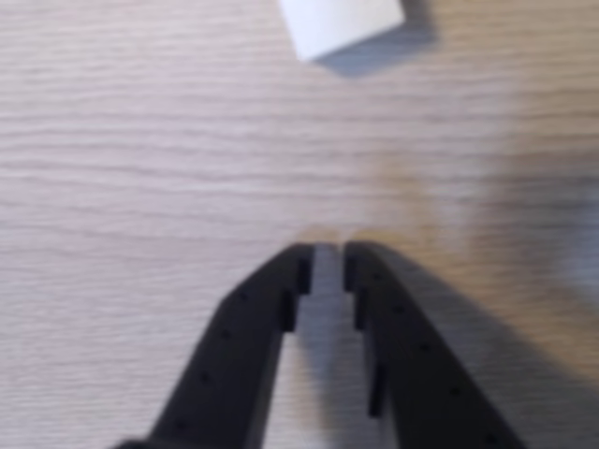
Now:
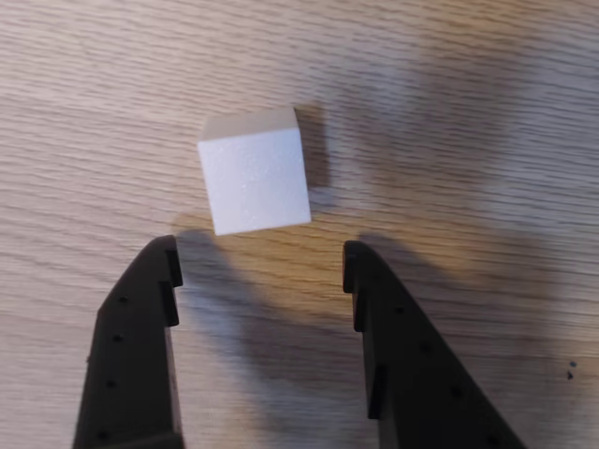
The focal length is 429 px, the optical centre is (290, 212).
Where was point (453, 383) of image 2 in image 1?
on the gripper
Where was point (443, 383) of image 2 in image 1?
on the gripper
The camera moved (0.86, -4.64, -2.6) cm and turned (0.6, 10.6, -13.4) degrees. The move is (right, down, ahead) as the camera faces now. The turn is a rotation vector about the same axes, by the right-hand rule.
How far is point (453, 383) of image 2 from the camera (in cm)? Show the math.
Same point in image 1: it moves with the camera, so can't triangulate
Depth by eye ≈ 7.4 cm
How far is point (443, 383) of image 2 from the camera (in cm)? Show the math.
Same point in image 1: it moves with the camera, so can't triangulate
Depth by eye ≈ 7.4 cm
